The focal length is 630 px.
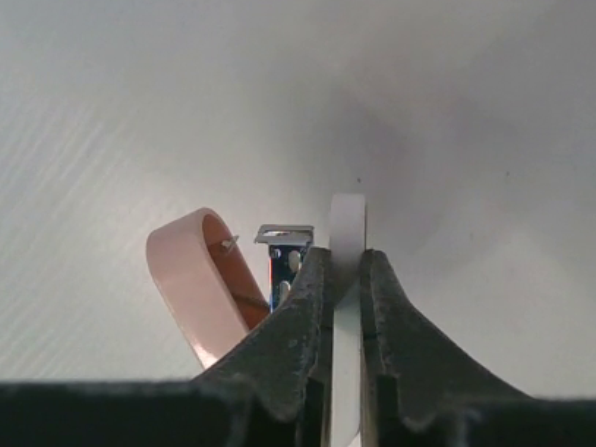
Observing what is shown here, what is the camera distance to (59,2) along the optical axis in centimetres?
22.0

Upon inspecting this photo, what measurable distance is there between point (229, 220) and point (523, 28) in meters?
0.113

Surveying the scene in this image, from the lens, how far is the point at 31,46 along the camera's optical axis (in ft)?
0.744

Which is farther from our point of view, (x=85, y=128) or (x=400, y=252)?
(x=85, y=128)

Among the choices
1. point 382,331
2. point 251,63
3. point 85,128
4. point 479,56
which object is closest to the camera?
point 382,331

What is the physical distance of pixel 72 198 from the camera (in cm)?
23.4

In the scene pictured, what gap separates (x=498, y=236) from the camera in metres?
0.191

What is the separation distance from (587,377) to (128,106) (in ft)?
0.574

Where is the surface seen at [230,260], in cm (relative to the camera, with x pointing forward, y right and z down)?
(16.1, -1.6, 0.9)

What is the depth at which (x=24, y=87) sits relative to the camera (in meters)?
0.231

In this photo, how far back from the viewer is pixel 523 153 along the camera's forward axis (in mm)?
184

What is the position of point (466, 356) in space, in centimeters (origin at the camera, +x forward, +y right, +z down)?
(8.5, 2.3, 1.8)

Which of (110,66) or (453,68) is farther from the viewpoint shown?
(110,66)

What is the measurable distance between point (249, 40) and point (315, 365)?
142mm

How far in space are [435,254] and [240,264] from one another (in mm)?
68

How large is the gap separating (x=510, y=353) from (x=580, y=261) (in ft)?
0.121

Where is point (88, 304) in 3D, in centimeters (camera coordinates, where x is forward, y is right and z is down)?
(24.1, -7.6, 2.9)

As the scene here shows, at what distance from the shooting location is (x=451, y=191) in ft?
0.632

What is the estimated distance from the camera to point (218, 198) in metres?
0.217

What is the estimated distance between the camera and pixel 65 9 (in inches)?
8.66

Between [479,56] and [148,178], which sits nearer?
[479,56]

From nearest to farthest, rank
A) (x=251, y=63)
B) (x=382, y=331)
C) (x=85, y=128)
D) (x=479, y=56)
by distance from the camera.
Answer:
(x=382, y=331)
(x=479, y=56)
(x=251, y=63)
(x=85, y=128)

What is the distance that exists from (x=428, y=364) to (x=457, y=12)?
0.435 feet
